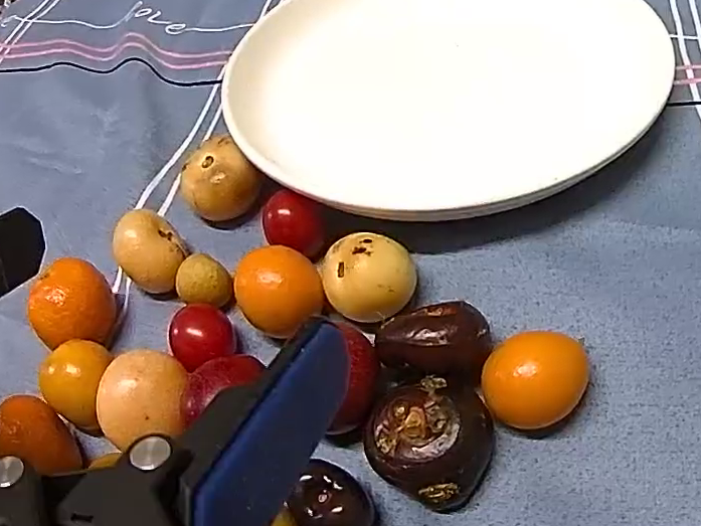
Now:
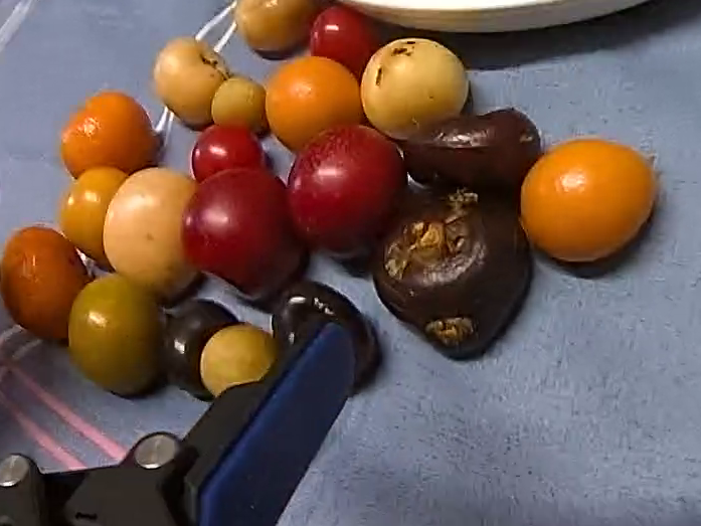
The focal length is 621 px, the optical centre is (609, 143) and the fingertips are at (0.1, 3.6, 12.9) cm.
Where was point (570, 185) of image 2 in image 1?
[525, 373]
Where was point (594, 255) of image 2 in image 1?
[545, 423]
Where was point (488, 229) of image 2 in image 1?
[459, 410]
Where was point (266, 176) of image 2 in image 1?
[247, 360]
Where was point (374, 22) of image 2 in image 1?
[322, 207]
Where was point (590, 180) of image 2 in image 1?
[541, 368]
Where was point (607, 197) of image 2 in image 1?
[554, 379]
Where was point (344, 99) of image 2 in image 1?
[308, 287]
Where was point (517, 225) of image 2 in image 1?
[480, 403]
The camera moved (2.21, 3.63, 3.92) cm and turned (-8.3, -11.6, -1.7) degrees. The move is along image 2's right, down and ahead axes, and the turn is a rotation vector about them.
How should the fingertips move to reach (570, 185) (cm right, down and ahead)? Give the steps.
Same point in image 1: (525, 373)
Lens distortion: too large to triangulate
Estimated depth ≈ 16.7 cm
Right of the camera = (x - centre x) · depth / focal length = (570 - 609) · 16.7 / 621 = -1.0 cm
Down from the camera = (y - centre y) · depth / focal length = (185 - 143) · 16.7 / 621 = 1.1 cm
From the fingertips = (right, down, depth) - fingertips = (-1.0, 1.1, 16.7) - (0.1, 3.6, 12.9) = (-1.1, -2.5, 3.8) cm
If I closed now, would that point be between the fingertips? no
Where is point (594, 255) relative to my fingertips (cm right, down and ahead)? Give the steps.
Same point in image 1: (545, 423)
Lens distortion: too large to triangulate
Estimated depth ≈ 17.1 cm
Right of the camera = (x - centre x) · depth / focal length = (594 - 609) · 17.1 / 621 = -0.4 cm
Down from the camera = (y - centre y) · depth / focal length = (255 - 143) · 17.1 / 621 = 3.1 cm
From the fingertips = (right, down, depth) - fingertips = (-0.4, 3.1, 17.1) - (0.1, 3.6, 12.9) = (-0.5, -0.5, 4.2) cm
If I closed now, would that point be between the fingertips? no
